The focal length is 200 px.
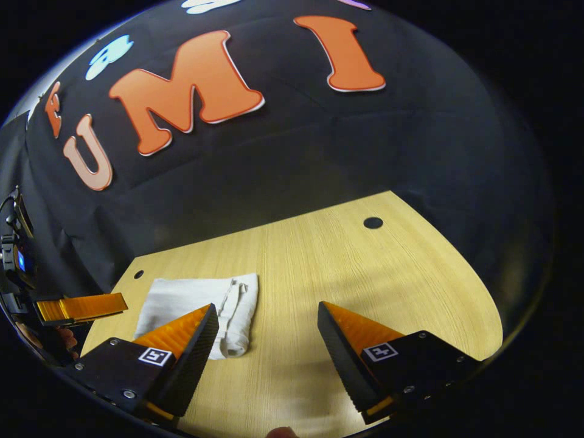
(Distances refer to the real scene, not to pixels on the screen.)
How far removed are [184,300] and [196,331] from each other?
0.335 meters

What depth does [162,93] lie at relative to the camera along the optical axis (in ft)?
0.938

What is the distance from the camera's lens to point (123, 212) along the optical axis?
502mm

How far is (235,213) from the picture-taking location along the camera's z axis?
1.851 feet

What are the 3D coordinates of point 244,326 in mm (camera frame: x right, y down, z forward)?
(-75, 211, 279)

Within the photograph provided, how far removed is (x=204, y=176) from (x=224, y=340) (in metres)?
0.436

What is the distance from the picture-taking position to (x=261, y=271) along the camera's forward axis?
0.440 m

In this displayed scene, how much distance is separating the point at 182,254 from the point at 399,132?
0.814 meters

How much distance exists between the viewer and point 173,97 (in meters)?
0.300

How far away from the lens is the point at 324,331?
0.391 feet

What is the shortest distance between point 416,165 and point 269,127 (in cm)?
44.8

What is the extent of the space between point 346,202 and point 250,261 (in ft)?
1.126

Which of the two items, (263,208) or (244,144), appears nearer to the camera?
(244,144)

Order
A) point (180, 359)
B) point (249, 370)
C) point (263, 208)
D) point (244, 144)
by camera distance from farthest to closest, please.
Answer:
point (263, 208)
point (244, 144)
point (249, 370)
point (180, 359)

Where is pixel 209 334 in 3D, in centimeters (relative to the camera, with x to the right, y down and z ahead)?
(-5.4, 9.2, 10.3)

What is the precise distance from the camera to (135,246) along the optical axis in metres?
0.619

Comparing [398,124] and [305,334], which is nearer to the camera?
[305,334]

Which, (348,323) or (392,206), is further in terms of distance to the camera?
(392,206)

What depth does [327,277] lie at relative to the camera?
1.240ft

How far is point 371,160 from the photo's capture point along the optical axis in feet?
1.591

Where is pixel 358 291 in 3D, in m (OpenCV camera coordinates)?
(0.130, 0.151, 0.328)

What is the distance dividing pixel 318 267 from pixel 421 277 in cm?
22.5

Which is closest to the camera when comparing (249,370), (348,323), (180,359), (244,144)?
(180,359)
